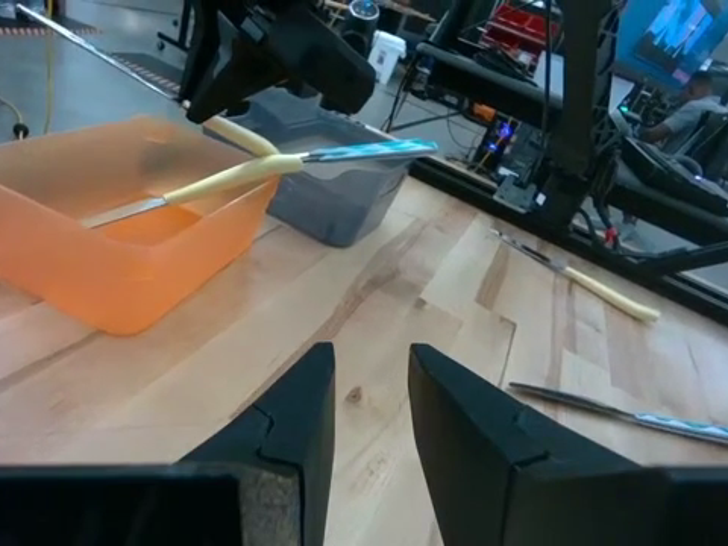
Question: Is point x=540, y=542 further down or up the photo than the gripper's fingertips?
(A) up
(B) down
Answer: (B)

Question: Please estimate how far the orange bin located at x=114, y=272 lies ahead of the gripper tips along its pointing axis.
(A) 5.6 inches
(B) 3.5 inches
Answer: (A)

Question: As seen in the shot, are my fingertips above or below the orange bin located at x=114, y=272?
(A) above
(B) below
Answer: (B)

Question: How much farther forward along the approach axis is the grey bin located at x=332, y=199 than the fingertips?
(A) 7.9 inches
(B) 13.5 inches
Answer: (B)

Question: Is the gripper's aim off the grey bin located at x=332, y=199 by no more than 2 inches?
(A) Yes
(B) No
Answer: (A)

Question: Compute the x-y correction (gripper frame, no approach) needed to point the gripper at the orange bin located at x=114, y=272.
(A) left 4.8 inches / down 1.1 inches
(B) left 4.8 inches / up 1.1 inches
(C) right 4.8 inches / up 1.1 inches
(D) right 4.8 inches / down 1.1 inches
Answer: (A)

